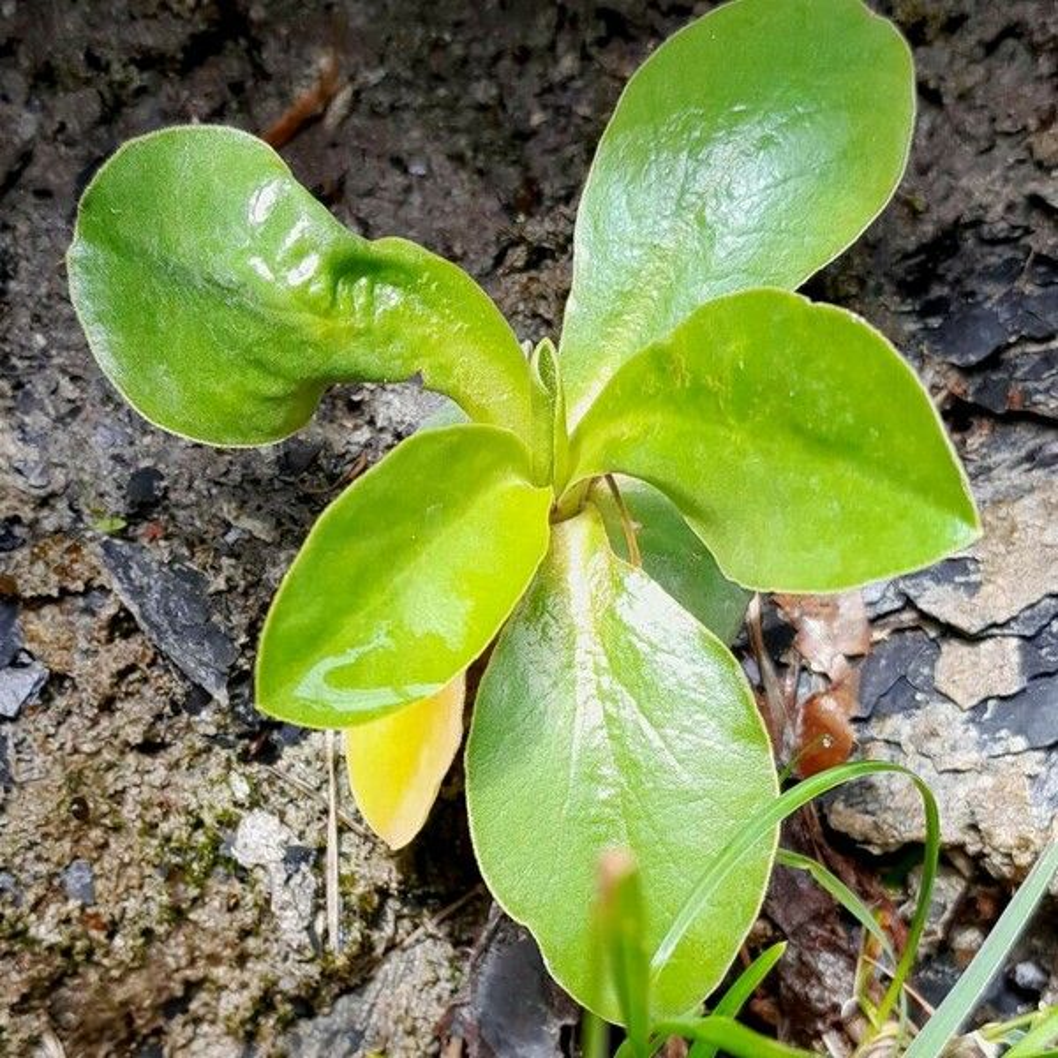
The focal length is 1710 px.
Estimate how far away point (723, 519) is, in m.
0.191
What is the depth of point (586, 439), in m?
0.208
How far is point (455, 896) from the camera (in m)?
0.227
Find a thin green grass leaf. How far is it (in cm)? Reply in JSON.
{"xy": [778, 817], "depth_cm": 18.7}
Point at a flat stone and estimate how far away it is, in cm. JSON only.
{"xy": [173, 614], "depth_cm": 22.5}
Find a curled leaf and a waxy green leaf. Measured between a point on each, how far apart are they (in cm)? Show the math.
Curled leaf: pixel (402, 581), depth ≈ 18.8 cm
Waxy green leaf: pixel (614, 764), depth ≈ 19.6 cm
Gap across the image ≈ 3.2 cm
Depth gap = 19.6 − 18.8 = 0.8 cm
Distance = √(gap across the image² + depth gap²) = √(3.2² + 0.8²) = 3.3 cm
